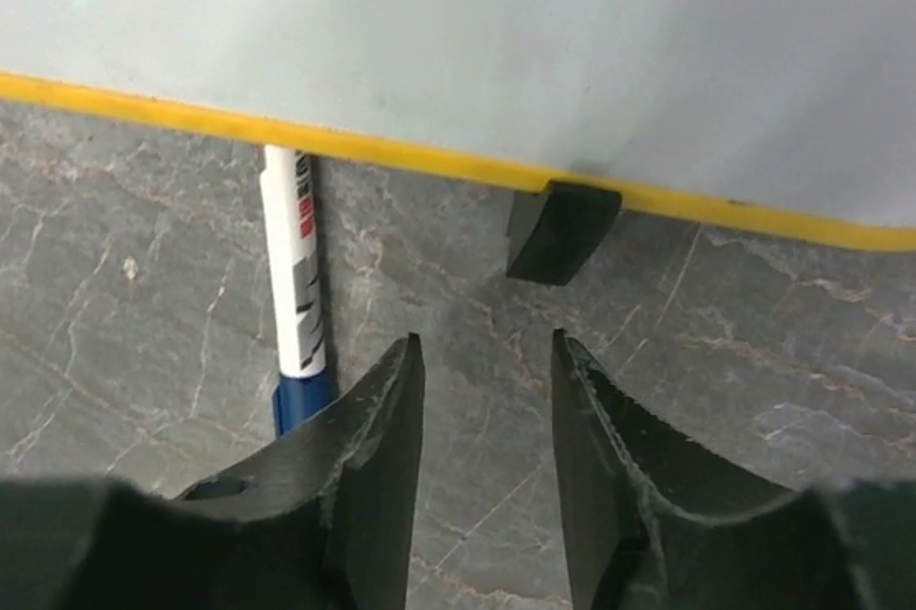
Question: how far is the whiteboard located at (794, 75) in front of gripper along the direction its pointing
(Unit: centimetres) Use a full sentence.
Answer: In the gripper's forward direction, the gap from the tips to the whiteboard measures 2.0 cm.

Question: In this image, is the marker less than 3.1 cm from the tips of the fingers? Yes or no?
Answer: No

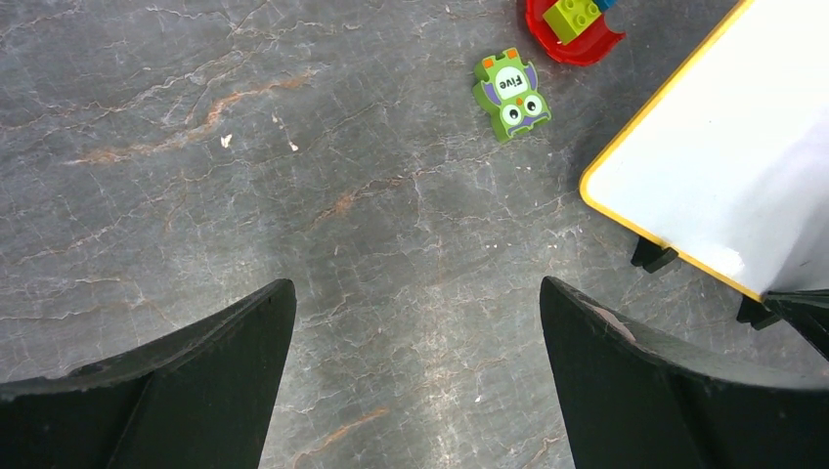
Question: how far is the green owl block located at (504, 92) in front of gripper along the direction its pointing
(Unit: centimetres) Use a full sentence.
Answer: In the gripper's forward direction, the gap from the tips to the green owl block located at (504, 92) measures 23.7 cm.

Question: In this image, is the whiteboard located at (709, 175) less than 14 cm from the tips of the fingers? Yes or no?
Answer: No

